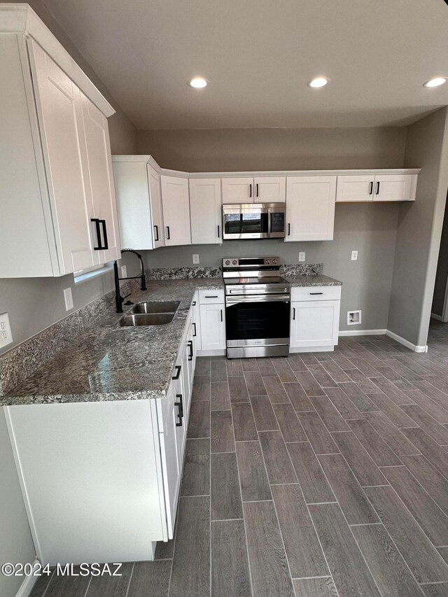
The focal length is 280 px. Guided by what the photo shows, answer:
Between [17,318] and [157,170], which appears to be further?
[157,170]

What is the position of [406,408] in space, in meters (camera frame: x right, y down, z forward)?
(1.56, 0.94, 2.40)

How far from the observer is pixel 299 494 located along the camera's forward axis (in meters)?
1.63

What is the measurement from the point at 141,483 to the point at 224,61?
270cm

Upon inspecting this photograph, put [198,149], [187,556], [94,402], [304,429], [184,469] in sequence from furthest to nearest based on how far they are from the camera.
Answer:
[198,149], [304,429], [184,469], [187,556], [94,402]

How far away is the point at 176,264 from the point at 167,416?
2664mm

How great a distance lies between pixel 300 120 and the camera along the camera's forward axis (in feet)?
10.6

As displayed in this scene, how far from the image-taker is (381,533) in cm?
142

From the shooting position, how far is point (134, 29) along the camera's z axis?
173cm

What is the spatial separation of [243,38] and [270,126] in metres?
1.69

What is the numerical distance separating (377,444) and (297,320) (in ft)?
5.21

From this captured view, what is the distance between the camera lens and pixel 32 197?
1.02 metres

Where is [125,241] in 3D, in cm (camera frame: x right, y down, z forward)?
(-90, -52, 259)

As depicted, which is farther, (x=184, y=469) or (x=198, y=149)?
(x=198, y=149)

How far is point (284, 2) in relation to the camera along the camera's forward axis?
1550mm

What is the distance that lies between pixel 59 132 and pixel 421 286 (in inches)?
149

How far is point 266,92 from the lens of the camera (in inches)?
101

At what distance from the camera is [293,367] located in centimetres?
316

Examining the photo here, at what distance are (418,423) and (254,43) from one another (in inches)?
119

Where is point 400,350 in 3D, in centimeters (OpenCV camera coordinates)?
(222, 66, 354)

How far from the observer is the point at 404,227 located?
3.62m

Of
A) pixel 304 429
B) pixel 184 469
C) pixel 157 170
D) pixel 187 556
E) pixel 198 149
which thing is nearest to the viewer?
pixel 187 556

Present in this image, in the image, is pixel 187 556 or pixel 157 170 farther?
pixel 157 170
